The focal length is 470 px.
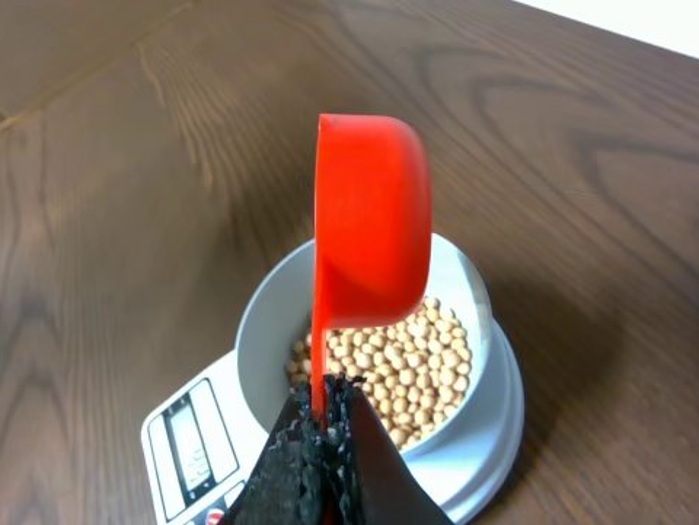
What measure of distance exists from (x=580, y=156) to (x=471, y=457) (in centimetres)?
22.8

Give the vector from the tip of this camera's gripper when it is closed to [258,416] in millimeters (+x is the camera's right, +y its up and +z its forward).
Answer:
(-33, -34, 112)

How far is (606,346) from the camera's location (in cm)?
26.1

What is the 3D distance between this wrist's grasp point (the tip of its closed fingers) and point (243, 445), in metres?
0.195

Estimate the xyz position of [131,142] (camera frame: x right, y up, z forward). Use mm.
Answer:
(-277, 153, 579)

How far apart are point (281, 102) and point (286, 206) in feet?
0.535

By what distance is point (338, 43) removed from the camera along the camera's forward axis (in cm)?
54.4

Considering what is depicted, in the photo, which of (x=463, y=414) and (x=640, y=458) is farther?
(x=640, y=458)

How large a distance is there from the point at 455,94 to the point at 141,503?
1.308 ft

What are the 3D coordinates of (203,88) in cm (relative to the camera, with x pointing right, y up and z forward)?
(-18.9, 22.5, 59.5)

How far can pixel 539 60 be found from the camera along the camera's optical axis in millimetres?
410

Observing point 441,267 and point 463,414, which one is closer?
point 463,414

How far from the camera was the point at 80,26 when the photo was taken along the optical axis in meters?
0.737

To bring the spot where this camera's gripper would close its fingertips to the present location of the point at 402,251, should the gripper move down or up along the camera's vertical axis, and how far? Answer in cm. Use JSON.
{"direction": "up", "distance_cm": 3.7}

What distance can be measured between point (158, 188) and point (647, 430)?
18.28 inches

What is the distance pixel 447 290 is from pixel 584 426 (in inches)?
3.72

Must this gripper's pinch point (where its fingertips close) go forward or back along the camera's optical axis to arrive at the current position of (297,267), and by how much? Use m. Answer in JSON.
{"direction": "forward", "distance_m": 0.161}

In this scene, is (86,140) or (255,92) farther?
(86,140)

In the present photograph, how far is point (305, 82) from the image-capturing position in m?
0.520

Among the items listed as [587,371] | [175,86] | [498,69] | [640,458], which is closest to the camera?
[640,458]

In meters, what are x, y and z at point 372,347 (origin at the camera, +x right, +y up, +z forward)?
(0.011, -0.044, 0.248)

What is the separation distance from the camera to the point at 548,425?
0.813ft

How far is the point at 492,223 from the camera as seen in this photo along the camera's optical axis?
330 millimetres

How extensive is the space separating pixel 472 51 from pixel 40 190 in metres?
0.553

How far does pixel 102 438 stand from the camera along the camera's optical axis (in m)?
0.331

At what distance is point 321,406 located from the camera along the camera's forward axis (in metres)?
0.087

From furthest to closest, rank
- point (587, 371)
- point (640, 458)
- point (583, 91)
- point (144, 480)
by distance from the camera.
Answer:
point (583, 91) → point (144, 480) → point (587, 371) → point (640, 458)
